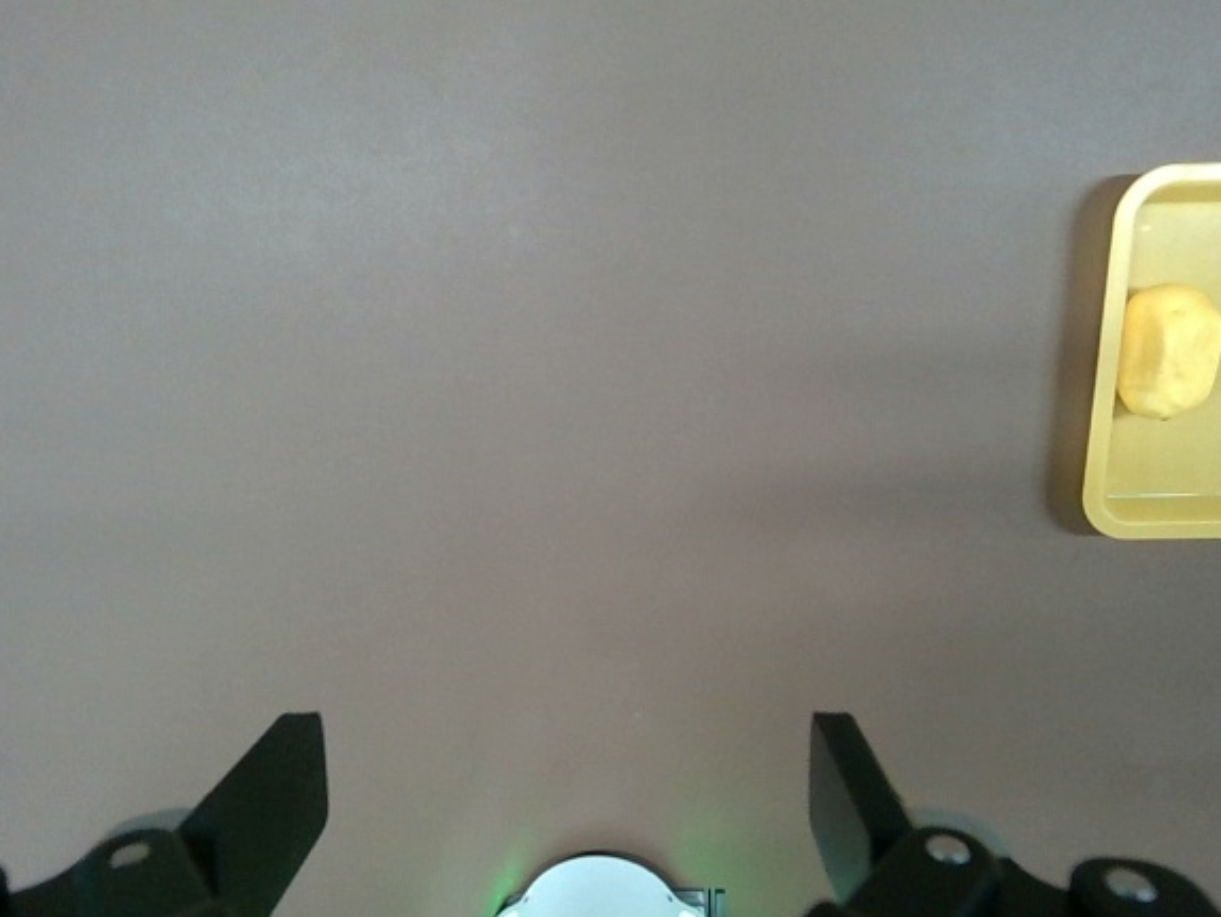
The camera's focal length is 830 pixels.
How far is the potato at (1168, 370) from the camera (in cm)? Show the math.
Physical size ≈ 9.1 cm
Endpoints: (1164, 419), (1177, 285)
Size in pixels = sqrt((1177 - 1164)^2 + (419 - 285)^2) = 135 px
Distance from the camera = focal length * physical size / size in pixels = 830 * 9.1 / 135 = 55.9 cm
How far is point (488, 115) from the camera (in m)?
0.576
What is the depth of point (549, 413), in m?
0.622
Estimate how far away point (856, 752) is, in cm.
13.2
